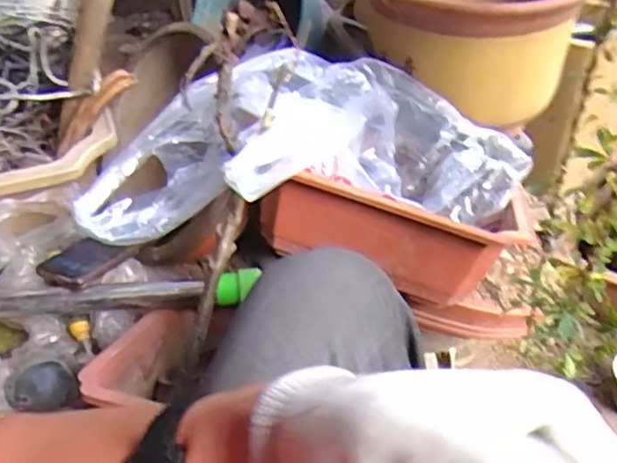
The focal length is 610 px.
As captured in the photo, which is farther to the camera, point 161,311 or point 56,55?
point 56,55

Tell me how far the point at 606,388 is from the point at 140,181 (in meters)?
0.683

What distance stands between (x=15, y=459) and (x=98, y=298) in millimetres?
324

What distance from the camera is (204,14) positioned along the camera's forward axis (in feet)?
2.675

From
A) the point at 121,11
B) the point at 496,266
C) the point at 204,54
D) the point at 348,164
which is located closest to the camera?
the point at 204,54

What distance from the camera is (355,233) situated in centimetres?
57.9

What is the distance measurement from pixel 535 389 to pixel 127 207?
46.2 cm

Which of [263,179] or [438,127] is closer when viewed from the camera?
[263,179]

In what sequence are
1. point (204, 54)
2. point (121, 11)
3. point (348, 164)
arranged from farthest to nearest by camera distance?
point (121, 11) > point (348, 164) > point (204, 54)

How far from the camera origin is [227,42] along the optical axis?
82.2 cm

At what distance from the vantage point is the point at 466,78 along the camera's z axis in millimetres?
668

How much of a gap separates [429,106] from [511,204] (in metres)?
0.132

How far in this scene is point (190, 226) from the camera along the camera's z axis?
2.024ft

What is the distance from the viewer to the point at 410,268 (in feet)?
1.907

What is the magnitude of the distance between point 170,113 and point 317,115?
0.142 metres

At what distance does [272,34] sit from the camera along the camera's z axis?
0.786 m

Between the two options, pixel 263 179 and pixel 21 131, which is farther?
pixel 21 131

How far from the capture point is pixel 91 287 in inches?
24.18

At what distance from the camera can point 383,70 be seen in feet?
2.109

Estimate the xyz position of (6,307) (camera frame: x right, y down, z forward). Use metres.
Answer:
(-0.299, 0.075, 0.604)

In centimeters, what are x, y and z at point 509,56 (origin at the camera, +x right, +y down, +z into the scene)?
(20.5, -17.8, 62.6)

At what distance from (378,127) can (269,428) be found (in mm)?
456

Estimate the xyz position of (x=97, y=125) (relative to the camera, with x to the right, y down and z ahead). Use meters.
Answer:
(-0.230, -0.115, 0.664)
